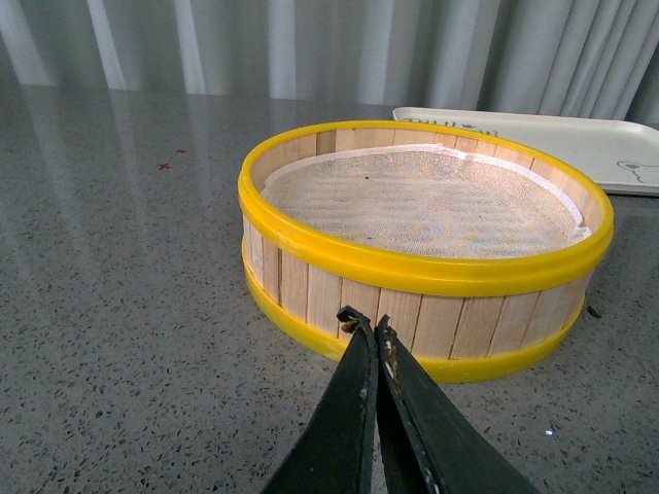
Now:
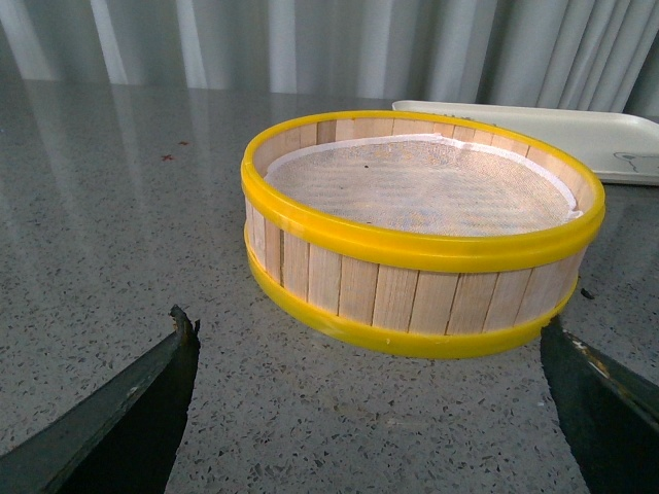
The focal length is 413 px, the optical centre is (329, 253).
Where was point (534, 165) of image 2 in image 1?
[539, 177]
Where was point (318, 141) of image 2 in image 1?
[318, 152]
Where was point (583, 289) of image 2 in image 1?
[589, 307]
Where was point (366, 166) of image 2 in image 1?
[366, 177]
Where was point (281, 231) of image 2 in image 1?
[279, 249]
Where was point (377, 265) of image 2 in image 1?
[378, 288]
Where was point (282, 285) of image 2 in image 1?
[280, 305]
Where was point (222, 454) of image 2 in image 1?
[217, 489]
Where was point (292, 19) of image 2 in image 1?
[292, 24]
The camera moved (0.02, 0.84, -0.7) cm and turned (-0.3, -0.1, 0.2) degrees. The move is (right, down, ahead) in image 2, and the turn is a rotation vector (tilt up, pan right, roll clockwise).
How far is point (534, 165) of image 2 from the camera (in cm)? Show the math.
Same point in image 1: (539, 177)
Lens distortion: small
Corrected for the turn = (539, 177) rotated by (0.3, 0.1, -0.2) degrees = (540, 174)
Shift in y = 174 - 165 = 9 px, too small to triangulate
Estimated depth ~ 30.4 cm
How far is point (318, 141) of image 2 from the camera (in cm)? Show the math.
Same point in image 1: (318, 152)
Lens distortion: small
Corrected for the turn = (318, 152) rotated by (0.3, 0.1, -0.2) degrees = (318, 150)
Shift in y = 150 - 141 = 9 px, too small to triangulate
Estimated depth ~ 34.0 cm
